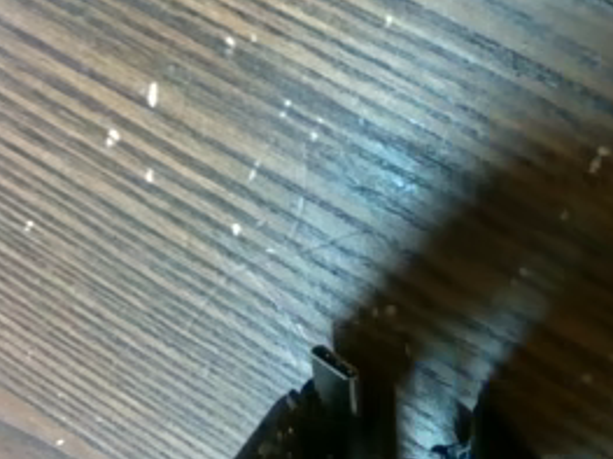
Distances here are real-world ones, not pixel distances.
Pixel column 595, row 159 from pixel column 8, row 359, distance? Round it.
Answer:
My estimate is 5 in.
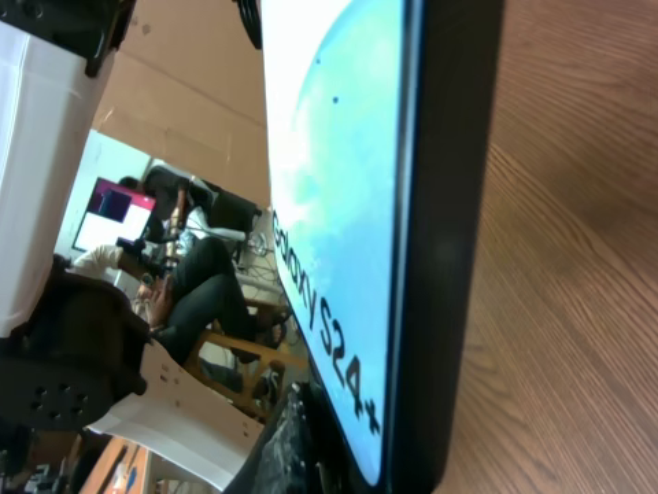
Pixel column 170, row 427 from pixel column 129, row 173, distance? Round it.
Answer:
My estimate is 146 in.
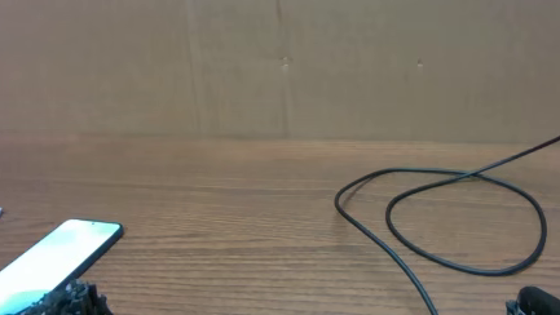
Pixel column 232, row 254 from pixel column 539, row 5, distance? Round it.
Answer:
My estimate is 19 in.
